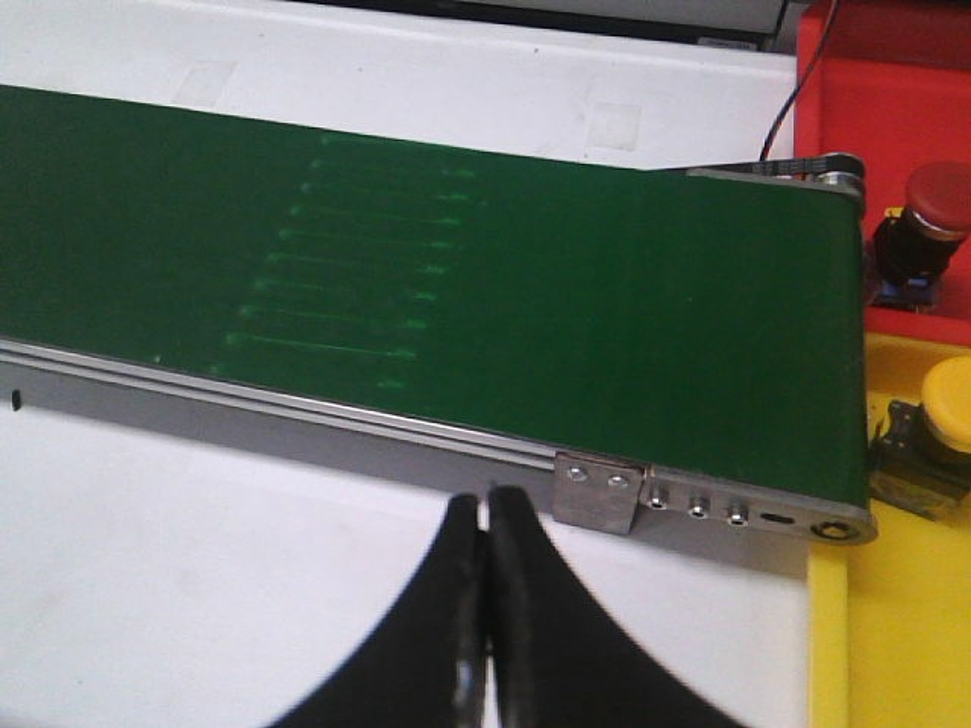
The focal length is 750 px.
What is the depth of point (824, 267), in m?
0.315
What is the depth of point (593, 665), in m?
0.069
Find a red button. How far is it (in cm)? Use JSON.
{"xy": [938, 185], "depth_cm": 32.5}
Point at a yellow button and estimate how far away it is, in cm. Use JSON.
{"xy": [945, 395], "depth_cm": 27.6}
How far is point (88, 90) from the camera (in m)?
0.519
